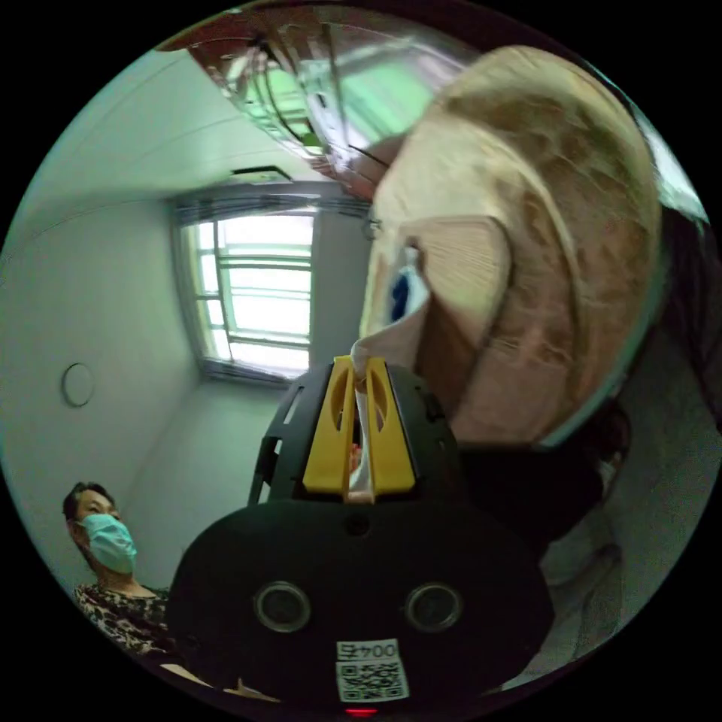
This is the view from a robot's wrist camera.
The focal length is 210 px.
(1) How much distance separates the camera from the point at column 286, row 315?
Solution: 2.84 m, roughly.
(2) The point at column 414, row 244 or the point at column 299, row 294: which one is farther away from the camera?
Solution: That would be the point at column 299, row 294.
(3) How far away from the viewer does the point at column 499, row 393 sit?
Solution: Looks like 0.22 m.
